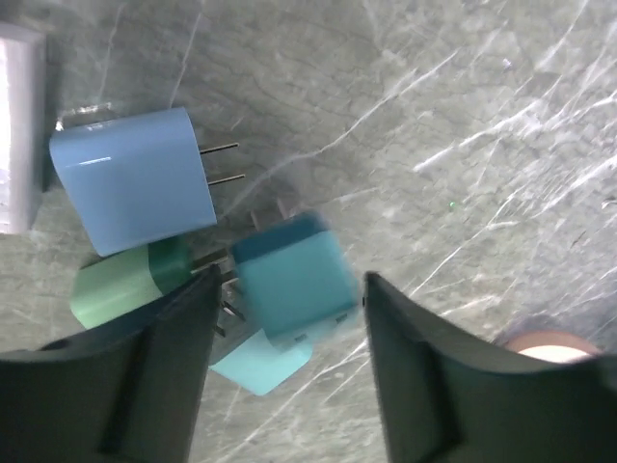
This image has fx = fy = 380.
<question>How far back from the lens is the teal cube adapter seen at (294, 275) (m)?</question>
<answer>0.134 meters.</answer>
<question>closest to cam between the spot at pixel (444, 197) and the blue adapter seen at (135, 179)?</question>
<answer>The blue adapter seen at (135, 179).</answer>
<question>Along the viewing direction, how far away is the spot at pixel (161, 414) (m)?</question>
<answer>0.092 meters.</answer>
<question>I want to know how far the teal cube adapter seen at (294, 275) is from the blue adapter seen at (135, 179). Answer in m.</question>
<answer>0.061 meters.</answer>
